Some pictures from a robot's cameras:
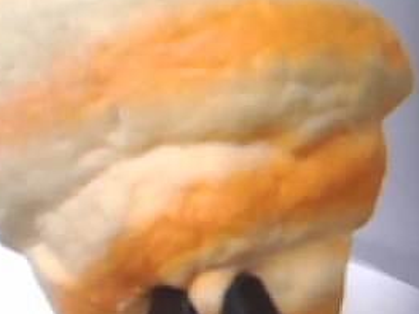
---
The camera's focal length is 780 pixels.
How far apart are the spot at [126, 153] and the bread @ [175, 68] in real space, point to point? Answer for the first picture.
~14 mm

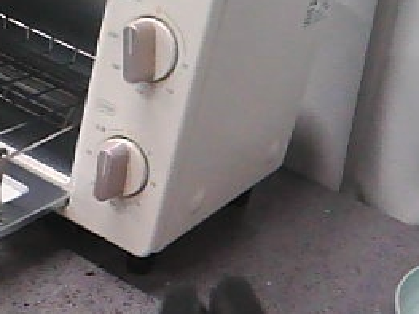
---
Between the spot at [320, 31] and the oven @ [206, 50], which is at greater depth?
The farther one is the spot at [320, 31].

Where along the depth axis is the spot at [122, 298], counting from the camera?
The depth is 481 mm.

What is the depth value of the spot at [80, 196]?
The spot at [80, 196] sits about 489 mm away.

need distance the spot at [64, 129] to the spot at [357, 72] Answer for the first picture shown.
~43 mm

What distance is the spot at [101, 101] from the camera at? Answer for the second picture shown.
It's roughly 463 mm from the lens.

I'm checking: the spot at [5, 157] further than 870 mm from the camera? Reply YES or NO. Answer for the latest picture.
NO

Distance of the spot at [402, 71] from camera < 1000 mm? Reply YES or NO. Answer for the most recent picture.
YES

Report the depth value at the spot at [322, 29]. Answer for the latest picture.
587 mm or so.

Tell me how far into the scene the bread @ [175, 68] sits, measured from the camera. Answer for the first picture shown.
The depth is 103 mm.

